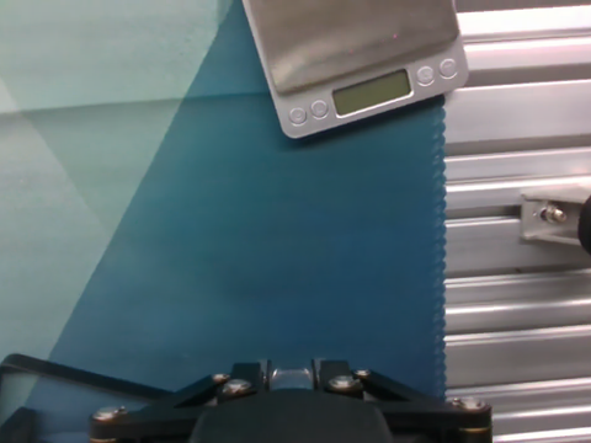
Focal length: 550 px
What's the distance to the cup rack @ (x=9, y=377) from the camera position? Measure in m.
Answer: I'd estimate 0.353 m.
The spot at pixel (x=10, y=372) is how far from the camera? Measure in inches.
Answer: That's 13.8 in.
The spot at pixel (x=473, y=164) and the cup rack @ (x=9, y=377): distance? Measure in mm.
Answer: Just about 314 mm.
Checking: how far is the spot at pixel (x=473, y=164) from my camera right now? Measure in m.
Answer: The depth is 0.327 m.
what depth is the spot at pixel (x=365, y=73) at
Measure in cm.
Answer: Looks like 29.6 cm.
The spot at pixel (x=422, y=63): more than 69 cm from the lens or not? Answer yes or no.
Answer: No
